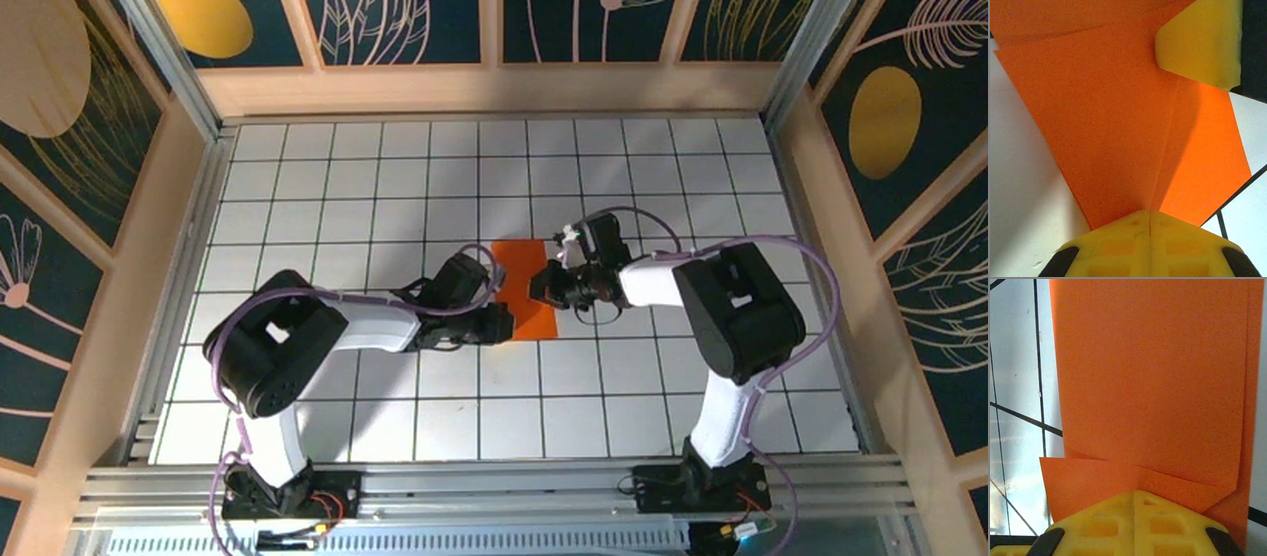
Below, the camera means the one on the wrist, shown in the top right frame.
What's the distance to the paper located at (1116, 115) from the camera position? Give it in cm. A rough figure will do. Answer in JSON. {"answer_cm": 9}
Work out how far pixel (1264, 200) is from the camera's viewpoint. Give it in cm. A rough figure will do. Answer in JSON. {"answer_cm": 14}
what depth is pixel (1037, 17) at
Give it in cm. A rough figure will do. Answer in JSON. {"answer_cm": 7}
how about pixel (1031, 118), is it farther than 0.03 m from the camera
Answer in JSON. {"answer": true}
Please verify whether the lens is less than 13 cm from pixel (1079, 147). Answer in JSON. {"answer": true}
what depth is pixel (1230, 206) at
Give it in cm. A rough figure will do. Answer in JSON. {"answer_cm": 13}
